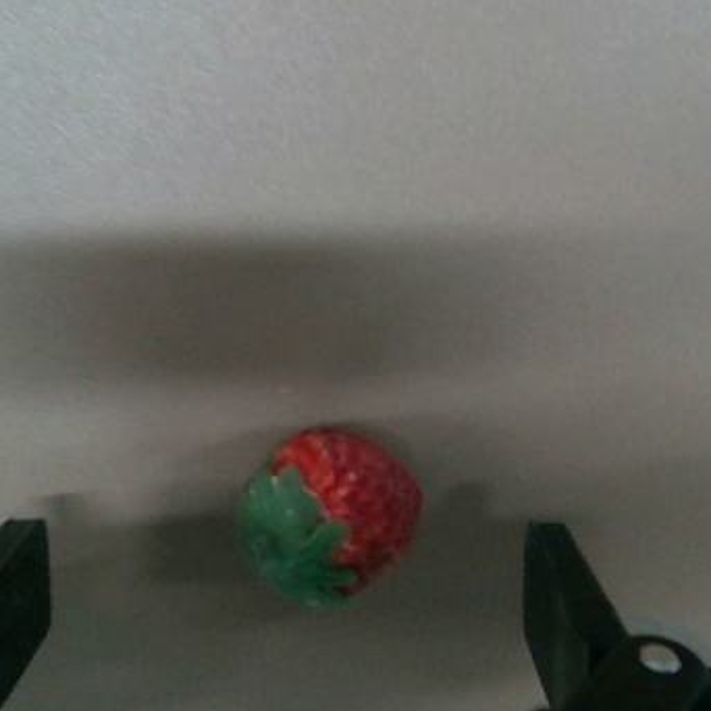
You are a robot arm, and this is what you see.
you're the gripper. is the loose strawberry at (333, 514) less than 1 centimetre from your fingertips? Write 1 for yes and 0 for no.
0

